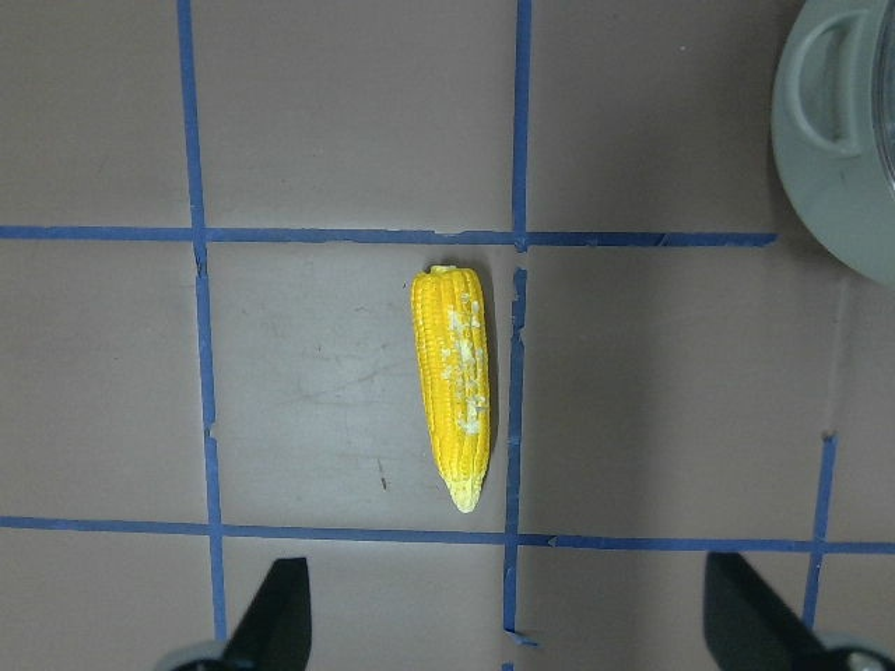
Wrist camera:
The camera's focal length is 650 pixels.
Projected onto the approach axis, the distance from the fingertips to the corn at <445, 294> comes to 11.8 inches.
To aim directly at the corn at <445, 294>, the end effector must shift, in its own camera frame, up.
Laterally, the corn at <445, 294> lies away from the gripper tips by 0.7 inches to the left.
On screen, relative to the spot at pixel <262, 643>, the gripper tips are higher.
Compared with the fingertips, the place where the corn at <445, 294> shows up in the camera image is higher.
